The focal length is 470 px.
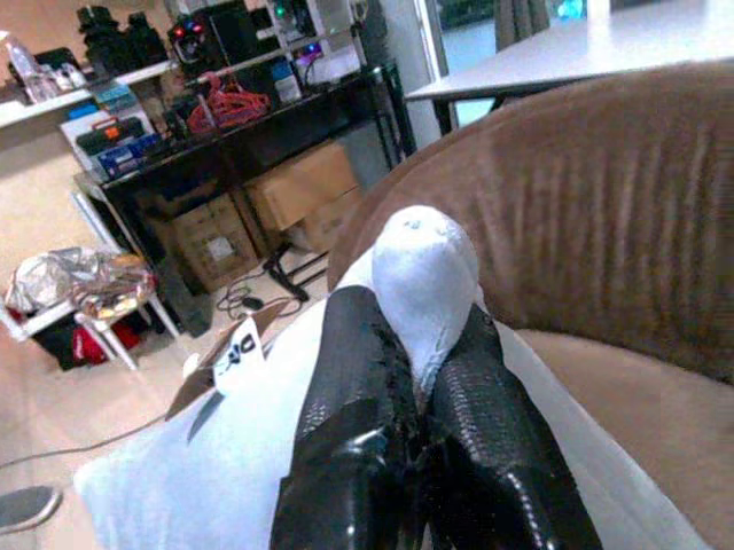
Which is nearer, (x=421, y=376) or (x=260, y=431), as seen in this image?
(x=421, y=376)

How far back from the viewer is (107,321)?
1742 millimetres

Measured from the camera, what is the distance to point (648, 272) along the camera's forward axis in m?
0.63

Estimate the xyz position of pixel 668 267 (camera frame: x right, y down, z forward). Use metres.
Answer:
(0.401, -0.006, 0.610)

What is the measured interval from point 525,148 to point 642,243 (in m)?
0.23

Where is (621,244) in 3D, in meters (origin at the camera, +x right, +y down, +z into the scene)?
(0.361, -0.038, 0.651)

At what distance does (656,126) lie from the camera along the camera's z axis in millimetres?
615

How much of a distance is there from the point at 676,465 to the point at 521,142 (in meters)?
0.49

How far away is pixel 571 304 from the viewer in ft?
2.39

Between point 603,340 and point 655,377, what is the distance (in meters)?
0.10

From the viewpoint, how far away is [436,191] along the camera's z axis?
78.1cm

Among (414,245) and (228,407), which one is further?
(228,407)

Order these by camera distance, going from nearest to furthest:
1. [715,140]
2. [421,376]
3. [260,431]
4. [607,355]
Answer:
1. [421,376]
2. [260,431]
3. [715,140]
4. [607,355]

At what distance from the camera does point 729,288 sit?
557 millimetres

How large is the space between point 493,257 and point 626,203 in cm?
21.5

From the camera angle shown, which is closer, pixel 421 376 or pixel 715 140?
pixel 421 376

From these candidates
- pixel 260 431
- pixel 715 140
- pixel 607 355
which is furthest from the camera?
pixel 607 355

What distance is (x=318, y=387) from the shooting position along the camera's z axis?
64mm

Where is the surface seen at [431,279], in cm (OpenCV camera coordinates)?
(1.0, 0.1, 7.0)

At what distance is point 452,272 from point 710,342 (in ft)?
2.25

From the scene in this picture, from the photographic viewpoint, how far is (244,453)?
114mm

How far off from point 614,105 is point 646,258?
0.736 feet

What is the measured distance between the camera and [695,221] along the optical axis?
578 millimetres
